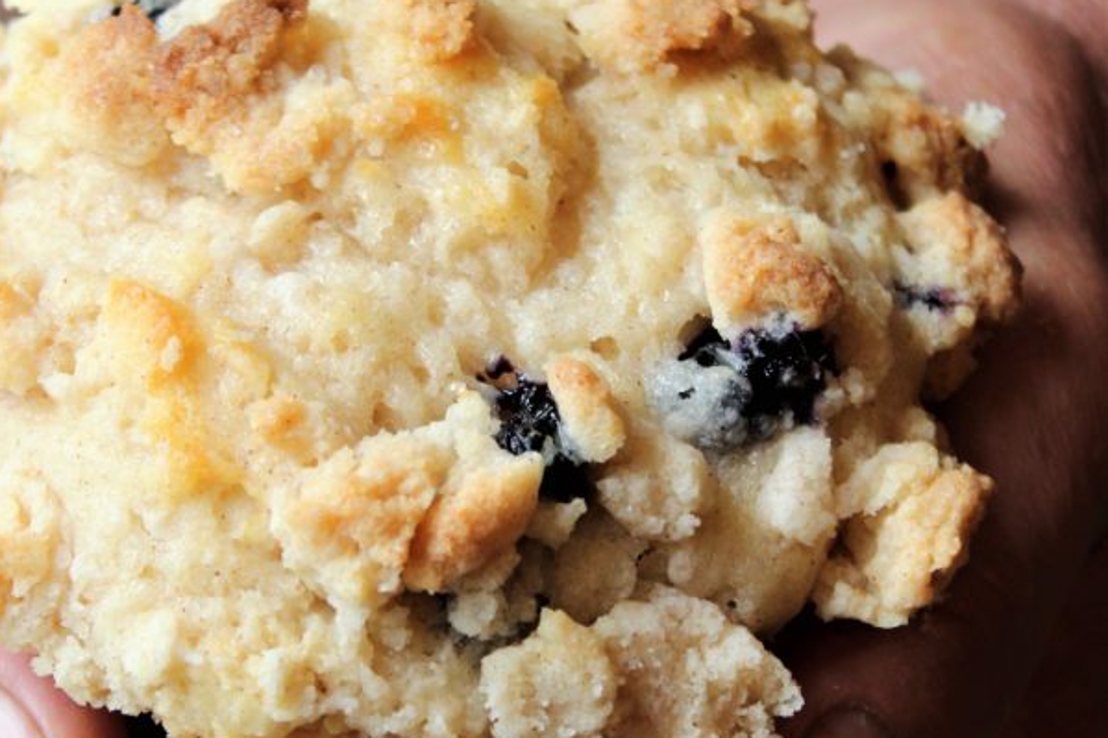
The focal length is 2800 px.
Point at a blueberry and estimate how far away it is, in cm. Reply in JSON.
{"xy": [742, 383], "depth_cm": 22.5}
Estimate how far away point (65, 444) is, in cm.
22.2
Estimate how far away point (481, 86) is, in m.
0.231
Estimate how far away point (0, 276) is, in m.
0.227
